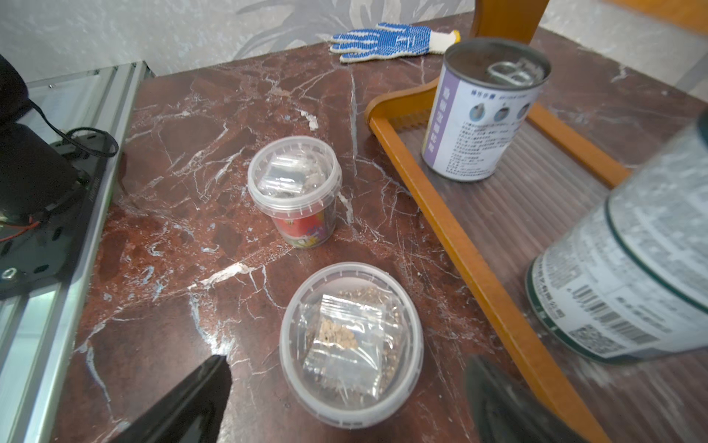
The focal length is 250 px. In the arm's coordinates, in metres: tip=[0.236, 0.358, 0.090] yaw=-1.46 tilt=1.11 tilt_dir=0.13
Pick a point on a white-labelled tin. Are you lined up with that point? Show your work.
White-labelled tin: at (632, 268)
Spot straight below the gripper: (349, 375)
Offset right in the picture ≈ 0.125 m
Offset up in the picture ≈ 0.035 m
Picture right, in the arm's axes = (cos(yaw), sin(yaw)) = (cos(-1.46), sin(-1.46)) = (0.111, -0.994)
Picture up, in the arm's axes = (-sin(yaw), cos(yaw)) = (0.994, 0.111)
Move = offset right × picture right + offset up × picture up = 0.125 × (0.111, -0.994) + 0.035 × (0.994, 0.111) = (0.049, -0.120) m
Goal = tip + move = (0.236, 0.358) + (0.049, -0.120) = (0.285, 0.238) m
Distance to move = √(0.049² + (-0.120)²) = 0.130 m
Lined up (within 0.02 m)? 0.130 ≥ 0.02, so no
